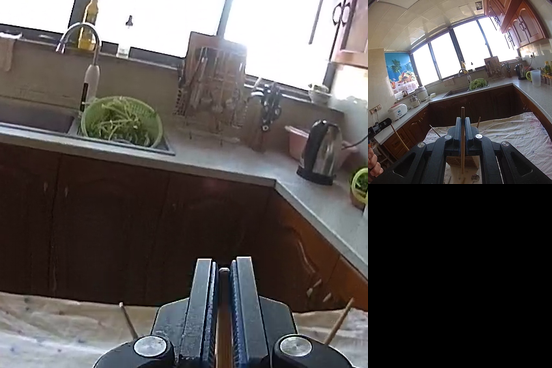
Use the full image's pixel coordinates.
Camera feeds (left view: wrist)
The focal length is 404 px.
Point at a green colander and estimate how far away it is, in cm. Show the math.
Location: (121, 128)
Edge pixels: (83, 113), (162, 126)
Size in pixels = sqrt((162 - 83)^2 + (126 - 113)^2) = 80 px
Physical size ≈ 30.5 cm
Distance from the camera = focal length * physical size / size in pixels = 404 * 30.5 / 80 = 154.0 cm
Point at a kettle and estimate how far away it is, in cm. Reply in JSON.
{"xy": [321, 160], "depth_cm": 146.4}
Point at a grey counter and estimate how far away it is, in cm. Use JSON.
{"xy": [347, 213], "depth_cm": 119.2}
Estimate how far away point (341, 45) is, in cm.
158.2
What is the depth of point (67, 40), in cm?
159.8
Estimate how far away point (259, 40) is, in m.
1.974
